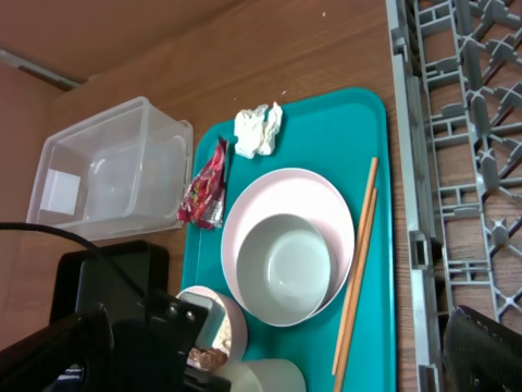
how far forward must the claw go to be level with the white cup at pixel column 265, row 375
Use a full sentence.
Answer:
Counting only the direction the gripper points, the white cup at pixel column 265, row 375 is ahead of the jaw tips by 16.2 centimetres.
Does the end effector need a leftward or rightward shift to align with the white cup at pixel column 265, row 375? Use a full sentence.
Answer:
In this image, the white cup at pixel column 265, row 375 sits on the gripper's left.
Determine whether the plate at pixel column 290, row 191 is within 90 centimetres of the end-effector fingertips. (yes/no)
Answer:
yes
How much up-down offset separates the white cup at pixel column 265, row 375 from the TCP's approach line in the tool frame? Use a full sentence.
Answer:
From the hand camera's perspective, the white cup at pixel column 265, row 375 is offset from the gripper centerline by 22.5 centimetres down.
Which is closer to the hand's fingertips, the bowl at pixel column 283, row 262 or the red wrapper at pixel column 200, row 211? Use a full sentence.
Answer:
Of the bowl at pixel column 283, row 262 and the red wrapper, the one with less distance to the fingertips is the bowl.
How far apart are the fingertips and the white tissue at pixel column 256, row 131? Use a full sentence.
Answer:
The gap between the jaw tips and the white tissue at pixel column 256, row 131 is about 39.8 centimetres.
